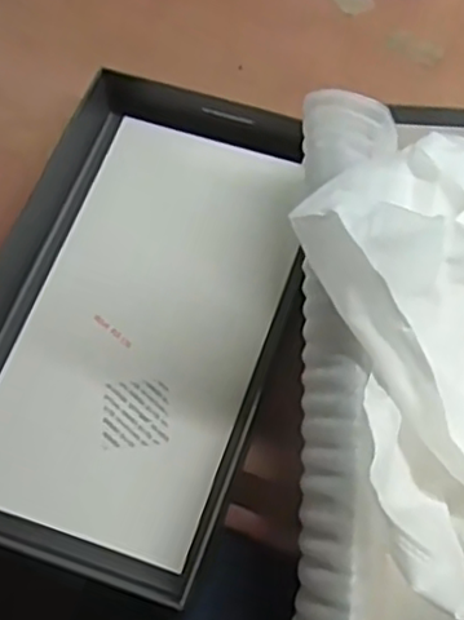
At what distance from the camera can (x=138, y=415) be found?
1.643 feet

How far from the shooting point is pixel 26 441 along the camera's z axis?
507 mm

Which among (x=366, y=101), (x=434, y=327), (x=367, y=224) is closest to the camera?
(x=367, y=224)

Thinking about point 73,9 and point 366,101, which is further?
point 73,9

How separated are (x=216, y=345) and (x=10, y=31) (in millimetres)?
313

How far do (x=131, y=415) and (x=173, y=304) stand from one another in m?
0.074

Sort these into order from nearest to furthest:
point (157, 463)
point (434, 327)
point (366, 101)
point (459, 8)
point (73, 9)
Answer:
1. point (434, 327)
2. point (366, 101)
3. point (157, 463)
4. point (459, 8)
5. point (73, 9)

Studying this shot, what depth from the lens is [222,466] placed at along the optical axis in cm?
48.2

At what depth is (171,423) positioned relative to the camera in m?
0.494

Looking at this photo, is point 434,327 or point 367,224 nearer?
point 367,224

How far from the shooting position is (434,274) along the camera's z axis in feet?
1.288

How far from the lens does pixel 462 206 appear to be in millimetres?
447

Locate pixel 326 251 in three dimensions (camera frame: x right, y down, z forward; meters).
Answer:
(0.044, -0.028, 0.360)

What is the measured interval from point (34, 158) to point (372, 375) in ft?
1.018

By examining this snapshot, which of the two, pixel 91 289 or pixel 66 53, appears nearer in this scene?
pixel 91 289

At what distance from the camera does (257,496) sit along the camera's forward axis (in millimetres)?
500

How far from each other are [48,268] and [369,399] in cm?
25.6

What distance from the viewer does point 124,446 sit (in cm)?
49.3

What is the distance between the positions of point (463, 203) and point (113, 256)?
0.234 meters

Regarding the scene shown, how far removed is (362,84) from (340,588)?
1.157ft

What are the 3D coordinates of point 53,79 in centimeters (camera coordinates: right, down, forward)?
(-13.4, -17.5, 59.6)

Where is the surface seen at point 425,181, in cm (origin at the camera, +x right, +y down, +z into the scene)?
(11.2, -7.4, 43.6)

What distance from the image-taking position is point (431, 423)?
0.392 meters
